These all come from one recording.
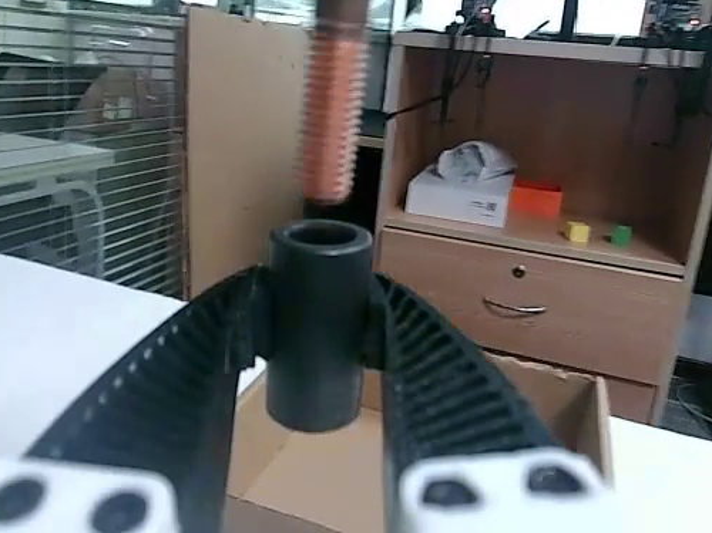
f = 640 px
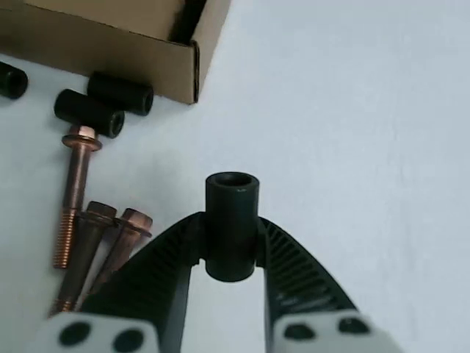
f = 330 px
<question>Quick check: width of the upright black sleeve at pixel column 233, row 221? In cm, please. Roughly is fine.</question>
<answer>around 2 centimetres</answer>
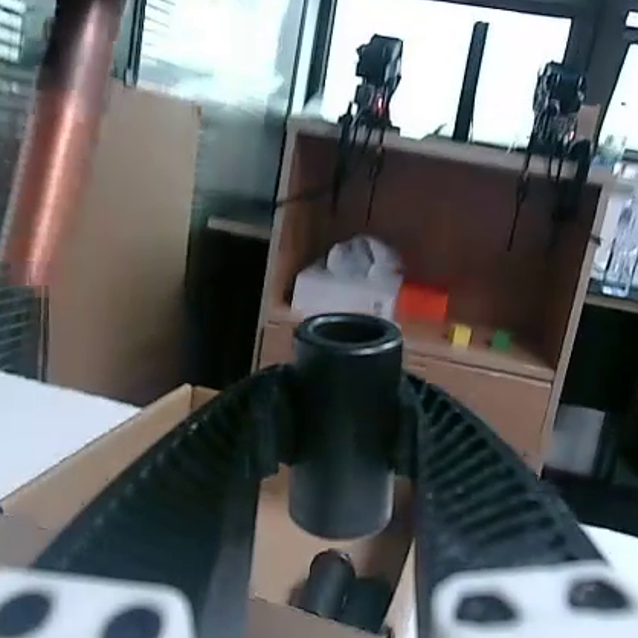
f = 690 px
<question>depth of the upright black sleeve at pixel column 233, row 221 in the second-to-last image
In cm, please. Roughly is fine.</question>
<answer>around 12 centimetres</answer>
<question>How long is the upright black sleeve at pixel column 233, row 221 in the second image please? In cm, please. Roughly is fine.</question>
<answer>around 4 centimetres</answer>
